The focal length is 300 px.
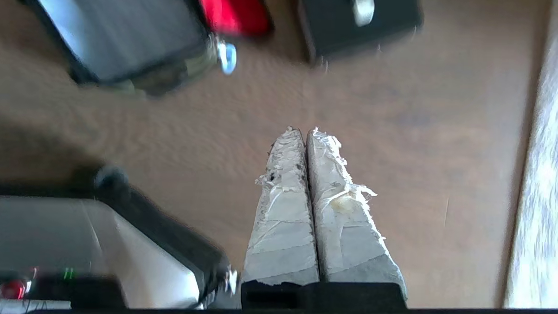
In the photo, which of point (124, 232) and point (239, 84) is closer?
point (124, 232)

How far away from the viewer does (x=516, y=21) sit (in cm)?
56.6

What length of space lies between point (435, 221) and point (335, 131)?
283 mm

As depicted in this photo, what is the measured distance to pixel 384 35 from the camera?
0.434 metres

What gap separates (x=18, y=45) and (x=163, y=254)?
0.531m

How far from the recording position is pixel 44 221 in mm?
360

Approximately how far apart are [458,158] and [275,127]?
37.4 centimetres

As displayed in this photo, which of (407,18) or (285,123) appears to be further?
(285,123)

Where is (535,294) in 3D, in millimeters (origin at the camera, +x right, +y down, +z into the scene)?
(558, 300, 643)

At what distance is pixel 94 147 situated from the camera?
0.596m

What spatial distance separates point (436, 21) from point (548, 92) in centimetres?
26.8

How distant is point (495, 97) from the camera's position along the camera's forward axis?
1.912 feet

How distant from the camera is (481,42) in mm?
570

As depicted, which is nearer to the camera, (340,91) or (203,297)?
(203,297)

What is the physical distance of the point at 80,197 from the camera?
0.356m

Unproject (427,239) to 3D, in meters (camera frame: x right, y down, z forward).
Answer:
(0.313, 0.173, 0.623)

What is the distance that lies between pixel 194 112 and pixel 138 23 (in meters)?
0.181

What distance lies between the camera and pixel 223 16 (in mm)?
446

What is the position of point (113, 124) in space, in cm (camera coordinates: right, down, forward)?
(-32.8, -6.4, 59.0)

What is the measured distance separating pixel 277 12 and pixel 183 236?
43.0 cm

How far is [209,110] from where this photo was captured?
1.920 feet
